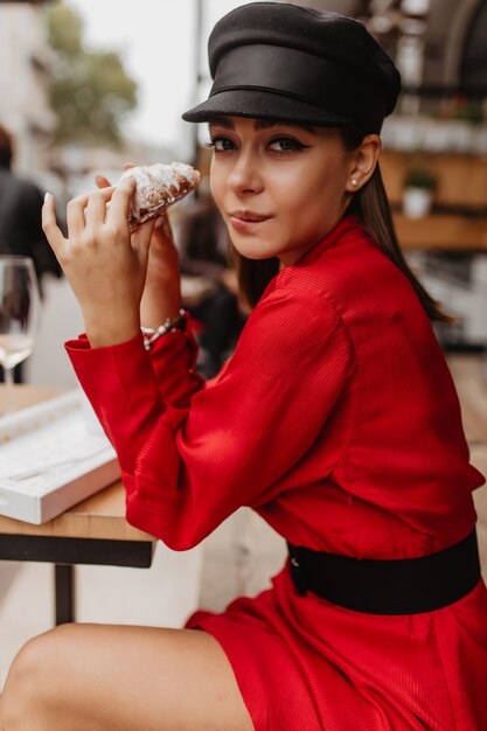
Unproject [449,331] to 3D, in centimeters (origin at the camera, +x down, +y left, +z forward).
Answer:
(-34, -205, 746)

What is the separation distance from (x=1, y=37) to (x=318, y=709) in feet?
100

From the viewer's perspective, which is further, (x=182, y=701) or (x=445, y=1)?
(x=445, y=1)

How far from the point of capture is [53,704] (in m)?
1.04

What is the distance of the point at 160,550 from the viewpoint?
304 cm

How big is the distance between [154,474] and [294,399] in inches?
8.8

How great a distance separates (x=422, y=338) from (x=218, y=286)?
492cm

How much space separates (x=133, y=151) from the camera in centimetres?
5603

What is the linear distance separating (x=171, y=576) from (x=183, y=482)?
1931 mm

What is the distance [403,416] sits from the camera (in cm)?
105

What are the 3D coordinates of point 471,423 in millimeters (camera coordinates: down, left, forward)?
(153, -602, 1975)

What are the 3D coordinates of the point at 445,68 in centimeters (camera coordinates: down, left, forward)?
(-463, -314, 1162)

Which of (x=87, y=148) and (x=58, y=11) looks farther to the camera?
(x=87, y=148)

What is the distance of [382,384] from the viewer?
3.40ft

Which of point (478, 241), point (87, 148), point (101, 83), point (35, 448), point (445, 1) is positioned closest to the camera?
point (35, 448)

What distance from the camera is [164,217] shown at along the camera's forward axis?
137 centimetres

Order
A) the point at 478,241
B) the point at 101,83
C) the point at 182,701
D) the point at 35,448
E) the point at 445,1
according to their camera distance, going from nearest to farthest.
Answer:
the point at 182,701
the point at 35,448
the point at 478,241
the point at 445,1
the point at 101,83

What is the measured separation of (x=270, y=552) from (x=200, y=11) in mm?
5405

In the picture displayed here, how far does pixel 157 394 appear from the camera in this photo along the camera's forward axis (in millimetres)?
1084

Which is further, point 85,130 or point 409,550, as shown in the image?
point 85,130

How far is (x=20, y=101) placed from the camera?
3366 centimetres

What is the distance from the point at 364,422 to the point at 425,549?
0.22 meters

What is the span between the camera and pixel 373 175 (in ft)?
3.97
